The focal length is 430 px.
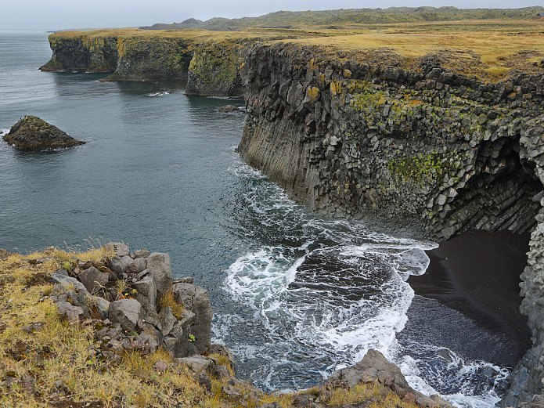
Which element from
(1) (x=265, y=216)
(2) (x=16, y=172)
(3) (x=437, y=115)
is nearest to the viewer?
(3) (x=437, y=115)

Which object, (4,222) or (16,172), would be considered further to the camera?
(16,172)

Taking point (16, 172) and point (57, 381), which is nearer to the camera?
point (57, 381)

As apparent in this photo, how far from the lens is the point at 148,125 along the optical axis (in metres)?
78.6

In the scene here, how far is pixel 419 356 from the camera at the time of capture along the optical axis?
77.2ft

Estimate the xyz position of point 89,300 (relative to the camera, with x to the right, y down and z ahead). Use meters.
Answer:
(-6.69, 3.53, 15.76)

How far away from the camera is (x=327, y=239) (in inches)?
1468

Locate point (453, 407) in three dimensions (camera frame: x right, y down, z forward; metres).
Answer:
(6.84, 7.67, 16.49)

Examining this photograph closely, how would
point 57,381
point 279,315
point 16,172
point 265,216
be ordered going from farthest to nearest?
point 16,172 > point 265,216 > point 279,315 > point 57,381

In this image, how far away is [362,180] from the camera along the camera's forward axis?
133 ft

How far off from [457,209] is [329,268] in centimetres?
1199

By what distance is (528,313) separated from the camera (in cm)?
2600

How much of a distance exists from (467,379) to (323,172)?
25.1m

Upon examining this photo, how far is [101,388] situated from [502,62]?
39.2 m

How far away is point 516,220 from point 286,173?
2323 centimetres

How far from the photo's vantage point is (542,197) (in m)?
28.7

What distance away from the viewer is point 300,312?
2778cm

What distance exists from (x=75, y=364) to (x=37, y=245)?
26293mm

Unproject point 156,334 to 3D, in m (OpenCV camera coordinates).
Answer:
(-4.50, 5.07, 16.74)

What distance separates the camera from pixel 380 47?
142 feet

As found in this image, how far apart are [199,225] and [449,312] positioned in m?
22.6

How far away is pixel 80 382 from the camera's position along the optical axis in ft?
41.3

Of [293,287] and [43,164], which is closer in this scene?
[293,287]
